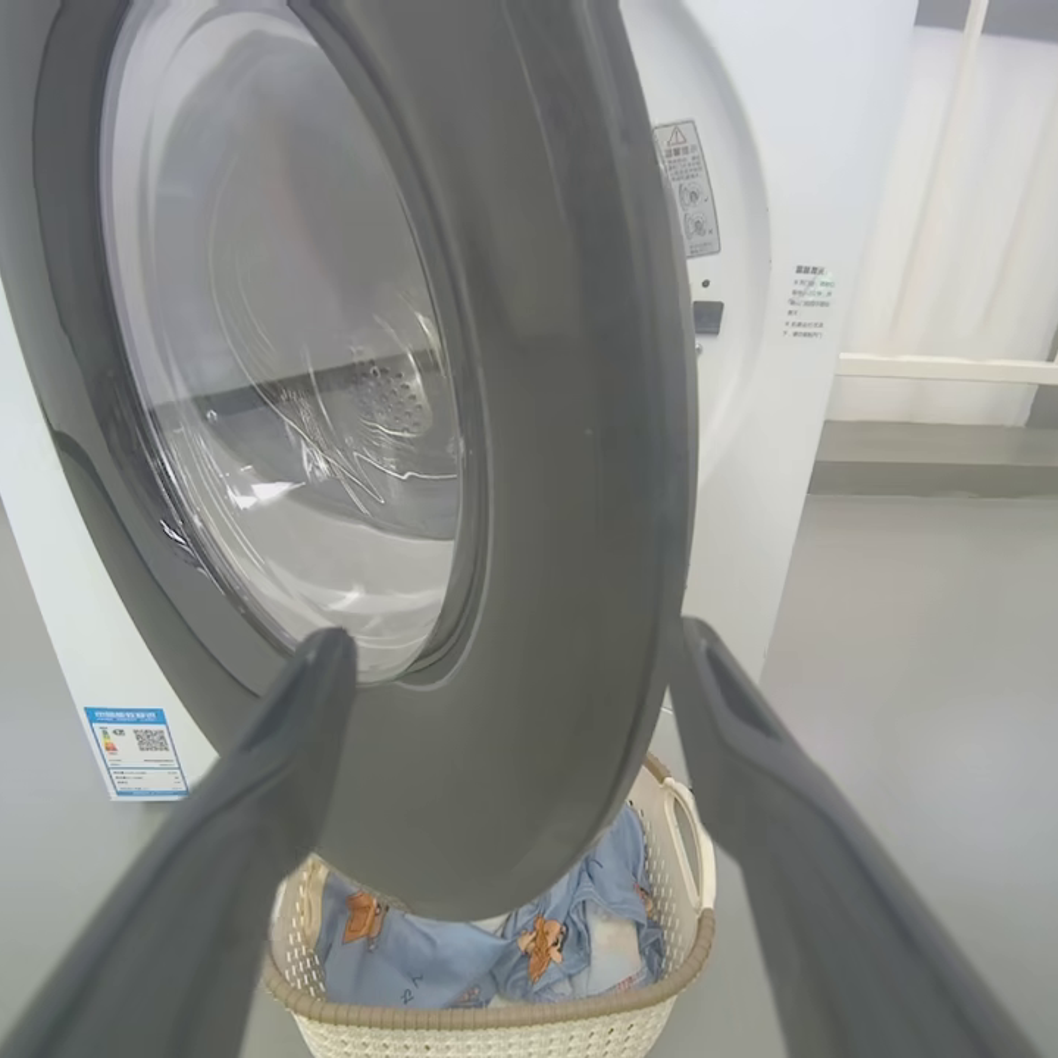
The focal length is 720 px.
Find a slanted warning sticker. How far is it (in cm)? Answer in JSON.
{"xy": [678, 137], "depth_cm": 43.3}
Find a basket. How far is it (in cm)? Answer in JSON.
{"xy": [612, 1023], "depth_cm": 41.3}
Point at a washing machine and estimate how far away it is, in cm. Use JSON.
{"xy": [454, 299], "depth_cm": 14.6}
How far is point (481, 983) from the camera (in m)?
0.502
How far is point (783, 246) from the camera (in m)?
0.455
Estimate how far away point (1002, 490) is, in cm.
141.9
